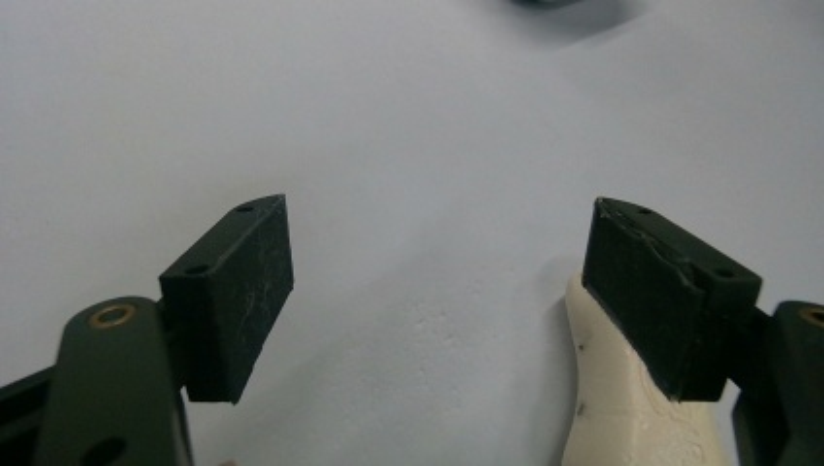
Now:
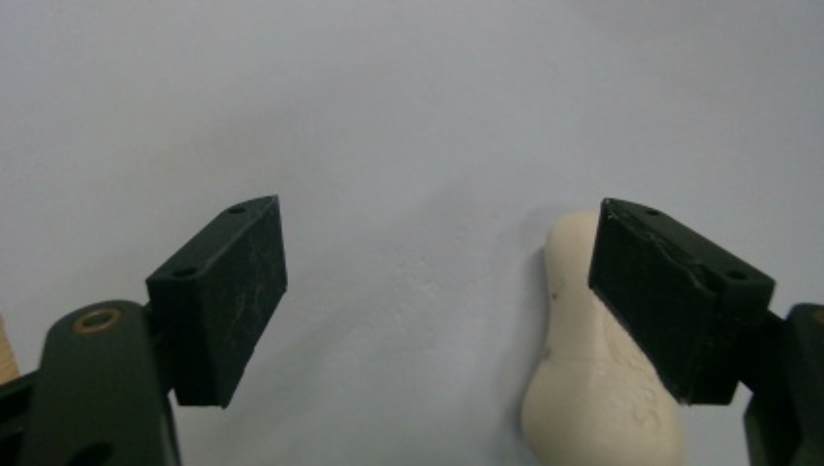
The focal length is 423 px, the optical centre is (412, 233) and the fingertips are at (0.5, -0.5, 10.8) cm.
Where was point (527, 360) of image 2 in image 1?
[559, 417]
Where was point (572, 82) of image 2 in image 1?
[572, 143]
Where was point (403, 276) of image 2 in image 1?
[423, 331]
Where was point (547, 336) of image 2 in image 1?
[577, 391]
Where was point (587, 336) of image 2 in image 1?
[623, 388]
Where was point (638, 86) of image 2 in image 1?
[633, 145]
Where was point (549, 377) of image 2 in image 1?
[586, 434]
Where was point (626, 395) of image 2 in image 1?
[674, 450]
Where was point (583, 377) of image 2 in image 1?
[626, 432]
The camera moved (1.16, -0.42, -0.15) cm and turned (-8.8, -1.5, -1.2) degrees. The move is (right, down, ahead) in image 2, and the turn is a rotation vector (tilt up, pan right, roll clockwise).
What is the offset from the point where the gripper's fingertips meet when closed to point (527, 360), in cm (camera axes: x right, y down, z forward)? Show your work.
Match in image 1: (559, 417)
Lens distortion: small
Without the rotation = (559, 417) rotated by (8.8, 1.5, 1.2) degrees = (560, 348)
Disparity in x = 560 - 527 = 33 px
Pixels from centre = 560 - 412 = 148 px
Depth = (focal length · move right - pixels from centre · move ahead) / disparity = (423 · 1.16 - 148 · (-0.15)) / 33 = (490.68 - (-22.2)) / 33 = 512.88 / 33 = 15.5 cm
Right of the camera = (x - centre x) · depth / focal length = (527 - 412) · 15.5 / 423 = 4.2 cm
Down from the camera = (y - centre y) · depth / focal length = (360 - 233) · 15.5 / 423 = 4.7 cm
Offset = (right, down, depth) - fingertips = (4.2, 4.7, 15.5) - (0.5, -0.5, 10.8) = (3.7, 5.2, 4.7) cm
Is that point where the fingertips would close? no
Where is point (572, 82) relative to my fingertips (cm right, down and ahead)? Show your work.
Match in image 1: (572, 143)
Lens distortion: small
Without the rotation = (572, 143) rotated by (8.8, 1.5, 1.2) degrees = (595, 75)
Disparity in x = 595 - 572 = 23 px
Pixels from centre = 595 - 412 = 183 px
Depth = (focal length · move right - pixels from centre · move ahead) / disparity = (423 · 1.16 - 183 · (-0.15)) / 23 = (490.68 - (-27.45)) / 23 = 518.13 / 23 = 22.5 cm
Right of the camera = (x - centre x) · depth / focal length = (572 - 412) · 22.5 / 423 = 8.5 cm
Down from the camera = (y - centre y) · depth / focal length = (82 - 233) · 22.5 / 423 = -8.0 cm
Offset = (right, down, depth) - fingertips = (8.5, -8.0, 22.5) - (0.5, -0.5, 10.8) = (8.0, -7.5, 11.7) cm
Is that point where the fingertips would close? no
